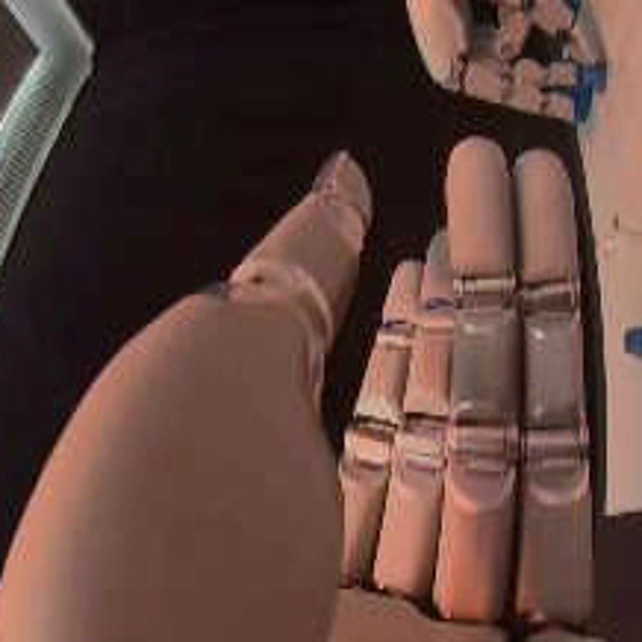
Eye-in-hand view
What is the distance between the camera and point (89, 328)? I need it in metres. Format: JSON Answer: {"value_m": 0.857}
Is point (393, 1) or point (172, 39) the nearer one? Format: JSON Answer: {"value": "point (393, 1)"}
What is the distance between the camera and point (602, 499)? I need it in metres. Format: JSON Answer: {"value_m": 0.239}
